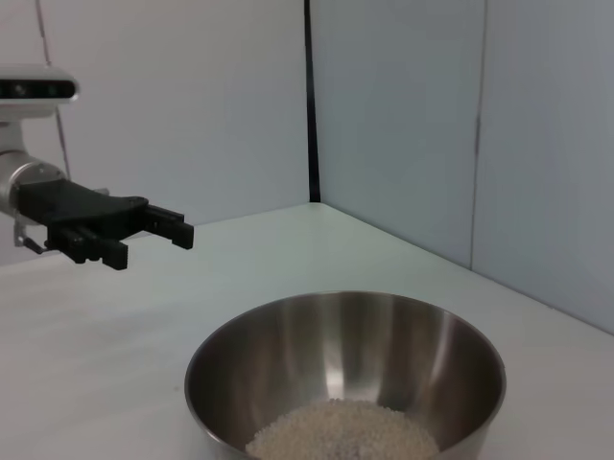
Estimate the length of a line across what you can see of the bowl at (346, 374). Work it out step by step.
Actual span ~ 21.7 cm
Edges: (185, 375), (505, 375)
Span in the image = 505 - 185 = 320 px
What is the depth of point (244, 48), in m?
0.959
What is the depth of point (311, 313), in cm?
52.2
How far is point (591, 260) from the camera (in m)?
0.603
